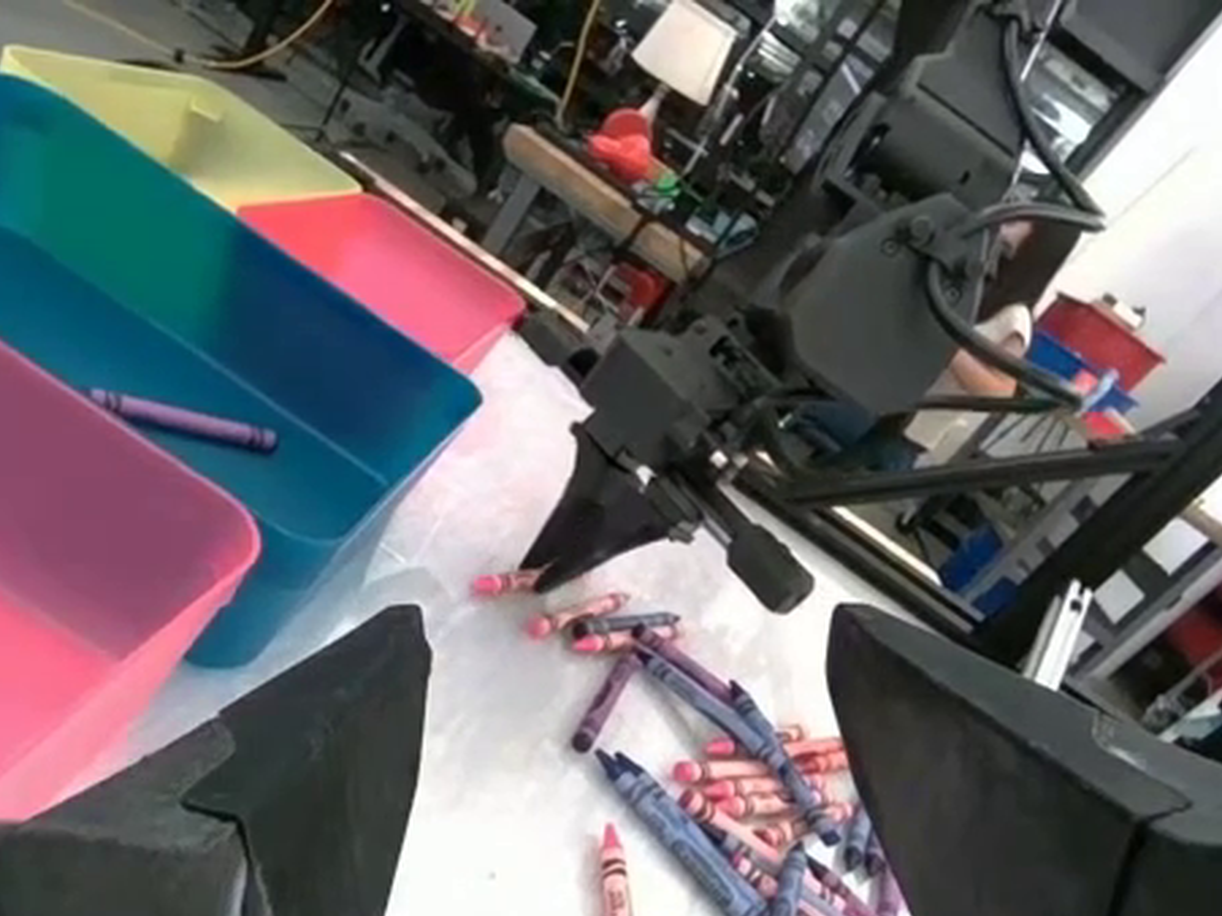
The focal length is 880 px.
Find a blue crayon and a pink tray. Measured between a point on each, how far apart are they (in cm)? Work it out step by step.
Blue crayon: at (784, 911), depth ≈ 33.7 cm
Pink tray: at (350, 234), depth ≈ 57.6 cm
Difference in the image plane ≈ 39.9 cm
Depth difference = 57.6 - 33.7 = 23.9 cm
Straight-line distance = sqrt(difference in the image plane^2 + depth difference^2) = sqrt(39.9^2 + 23.9^2) = 46.5 cm
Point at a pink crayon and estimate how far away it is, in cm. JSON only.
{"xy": [602, 605], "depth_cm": 45.9}
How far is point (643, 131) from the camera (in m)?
2.56
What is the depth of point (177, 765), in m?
0.07
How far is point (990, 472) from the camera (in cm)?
73.6
